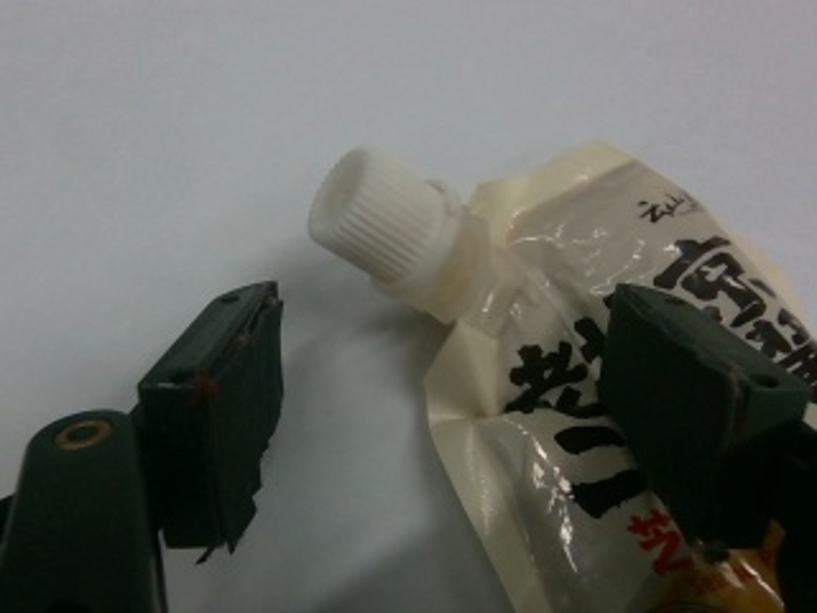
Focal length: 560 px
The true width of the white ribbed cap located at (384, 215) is 16mm.
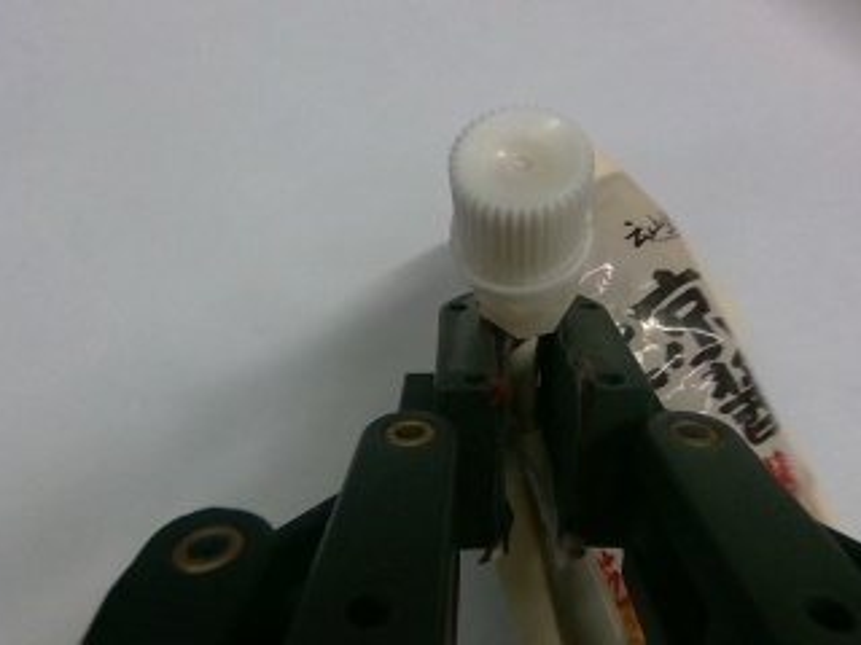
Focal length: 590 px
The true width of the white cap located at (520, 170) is 18mm.
